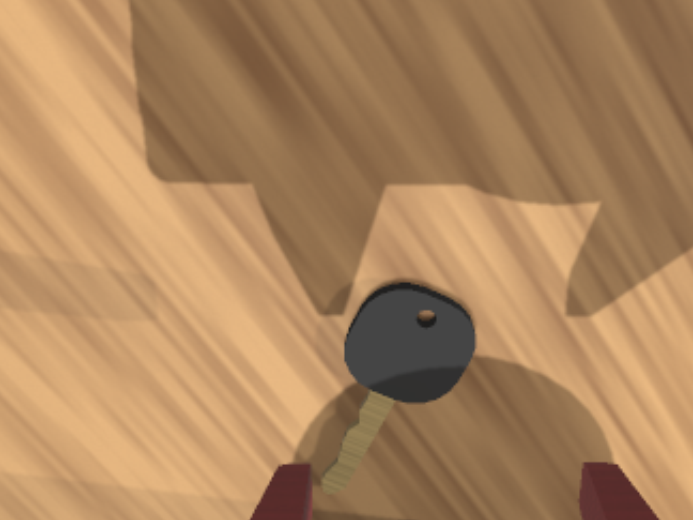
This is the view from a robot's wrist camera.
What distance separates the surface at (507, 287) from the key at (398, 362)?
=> 2.7 cm
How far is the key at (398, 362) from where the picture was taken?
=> 17.0 cm
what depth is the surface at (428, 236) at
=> 16.2 cm
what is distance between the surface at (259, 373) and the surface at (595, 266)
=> 7.2 cm
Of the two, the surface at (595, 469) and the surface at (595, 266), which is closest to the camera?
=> the surface at (595, 469)
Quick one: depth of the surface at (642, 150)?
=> 15.2 cm
